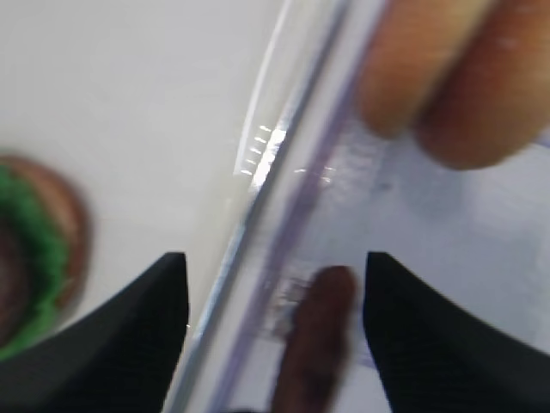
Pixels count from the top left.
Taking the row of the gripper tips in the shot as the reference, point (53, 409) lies below it.
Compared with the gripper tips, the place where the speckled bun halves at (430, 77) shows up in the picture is higher.
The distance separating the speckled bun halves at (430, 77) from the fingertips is 3.0 in.
